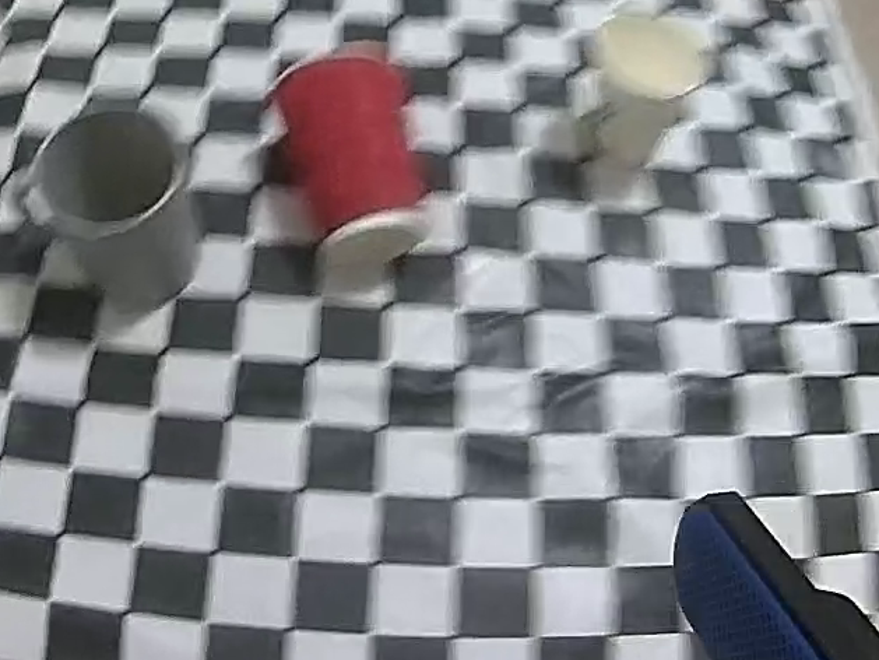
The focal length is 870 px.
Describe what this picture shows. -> Three cups, one gray, one red and one cream, sit on a black and white checkered surface, with part of a blue and black gripper at the lower right.
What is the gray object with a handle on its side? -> It is a gray mug.
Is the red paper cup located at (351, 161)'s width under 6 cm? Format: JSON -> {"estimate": false}
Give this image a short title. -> Three cups on a checkered surface
